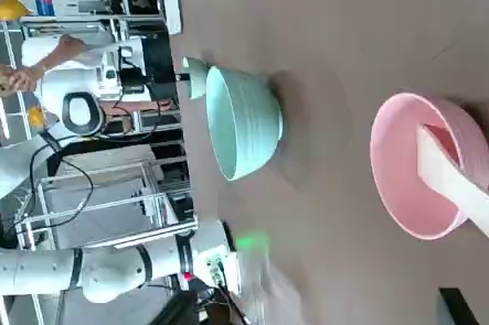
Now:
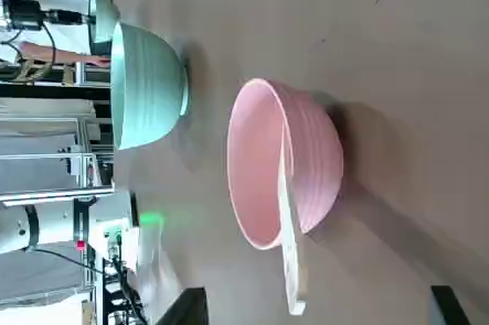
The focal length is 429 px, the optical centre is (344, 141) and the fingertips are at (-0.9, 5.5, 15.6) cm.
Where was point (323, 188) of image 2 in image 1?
[483, 177]
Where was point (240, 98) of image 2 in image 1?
[382, 113]
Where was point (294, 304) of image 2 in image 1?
out of view
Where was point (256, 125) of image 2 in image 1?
[397, 133]
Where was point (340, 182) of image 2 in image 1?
out of view
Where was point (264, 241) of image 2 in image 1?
[432, 232]
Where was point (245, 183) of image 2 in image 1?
[392, 186]
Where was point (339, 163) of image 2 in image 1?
[487, 154]
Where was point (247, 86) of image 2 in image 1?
[391, 101]
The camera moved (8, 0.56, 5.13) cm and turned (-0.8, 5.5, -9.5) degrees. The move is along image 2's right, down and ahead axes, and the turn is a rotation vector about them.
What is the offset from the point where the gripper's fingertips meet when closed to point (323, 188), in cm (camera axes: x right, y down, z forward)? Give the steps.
Same point in image 1: (483, 177)
Lens distortion: small
With the camera's turn undone = (483, 177) rotated by (0.8, -5.5, 9.5) degrees = (432, 189)
Shift in x = 432 - 323 = 109 px
Pixels from centre = 432 - 344 = 88 px
Depth = (focal length · move right - pixels from centre · move ahead) / shift = (429 · 8 - 88 · 5.13) / 109 = (3432 - 451.44) / 109 = 2980.56 / 109 = 27.3 cm
Right of the camera = (x - centre x) · depth / focal length = (323 - 344) · 27.3 / 429 = -1.3 cm
Down from the camera = (y - centre y) · depth / focal length = (188 - 141) · 27.3 / 429 = 3.0 cm
Offset = (right, down, depth) - fingertips = (-1.3, 3.0, 27.3) - (-0.9, 5.5, 15.6) = (-0.4, -2.5, 11.7) cm
Is that point where the fingertips would close? no
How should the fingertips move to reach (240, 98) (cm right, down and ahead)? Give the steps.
Same point in image 1: (382, 113)
Lens distortion: small
With the camera's turn undone = (382, 113) rotated by (0.8, -5.5, 9.5) degrees = (345, 110)
Shift in x = 345 - 240 = 105 px
Pixels from centre = 345 - 344 = 1 px
Depth = (focal length · move right - pixels from centre · move ahead) / shift = (429 · 8 - 1 · 5.13) / 105 = (3432 - 5.13) / 105 = 3426.87 / 105 = 32.6 cm
Right of the camera = (x - centre x) · depth / focal length = (240 - 344) · 32.6 / 429 = -7.9 cm
Down from the camera = (y - centre y) · depth / focal length = (98 - 141) · 32.6 / 429 = -3.3 cm
Offset = (right, down, depth) - fingertips = (-7.9, -3.3, 32.6) - (-0.9, 5.5, 15.6) = (-7.0, -8.8, 17.0) cm
Is that point where the fingertips would close? no
